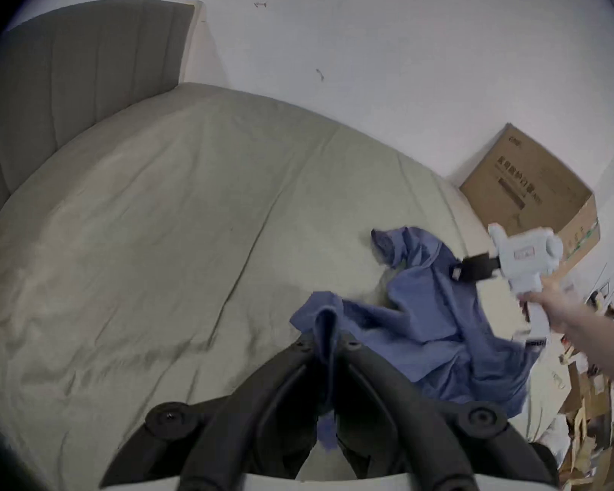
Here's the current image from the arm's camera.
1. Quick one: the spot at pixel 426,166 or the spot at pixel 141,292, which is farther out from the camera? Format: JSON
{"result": "spot at pixel 426,166"}
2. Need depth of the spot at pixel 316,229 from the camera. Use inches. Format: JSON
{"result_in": 13.2}
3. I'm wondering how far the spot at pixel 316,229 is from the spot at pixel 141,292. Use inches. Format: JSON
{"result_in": 10.0}
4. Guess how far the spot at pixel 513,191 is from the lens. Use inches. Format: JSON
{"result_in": 25.1}
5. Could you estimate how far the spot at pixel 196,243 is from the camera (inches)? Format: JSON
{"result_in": 9.7}
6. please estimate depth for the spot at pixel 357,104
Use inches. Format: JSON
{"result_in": 30.0}
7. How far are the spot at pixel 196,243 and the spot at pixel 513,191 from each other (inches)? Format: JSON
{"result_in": 44.8}
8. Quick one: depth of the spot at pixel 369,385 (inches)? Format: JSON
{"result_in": 2.5}
